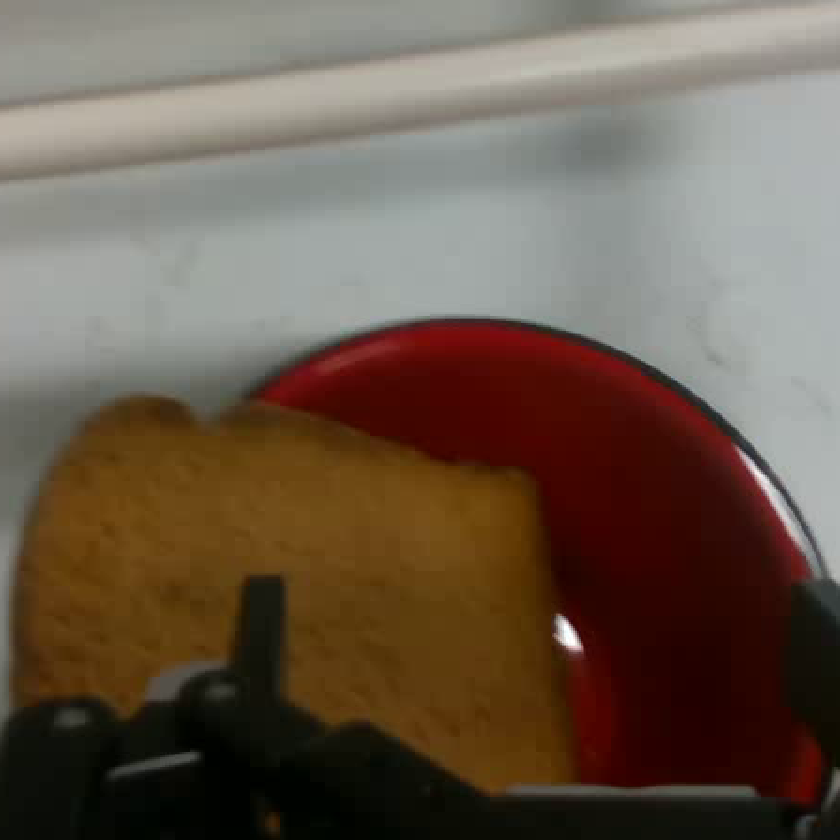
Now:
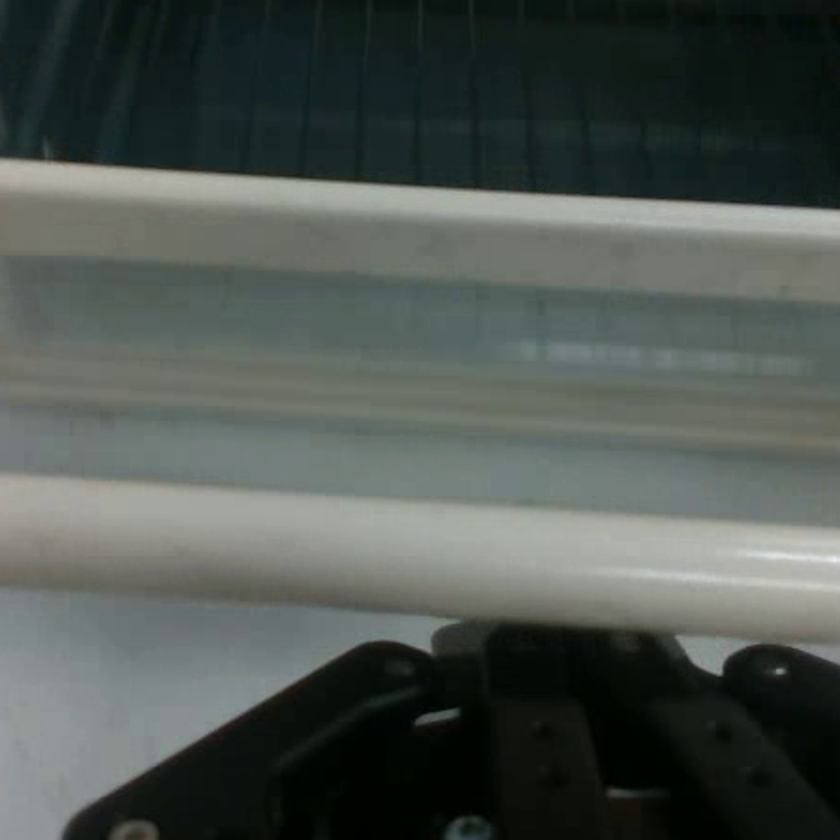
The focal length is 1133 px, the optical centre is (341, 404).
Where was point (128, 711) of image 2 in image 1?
out of view
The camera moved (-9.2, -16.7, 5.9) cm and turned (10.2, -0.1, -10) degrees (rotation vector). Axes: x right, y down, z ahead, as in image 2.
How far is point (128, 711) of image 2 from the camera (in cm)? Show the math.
Match in image 1: out of view, so can't triangulate
Depth by eye: about 35.6 cm
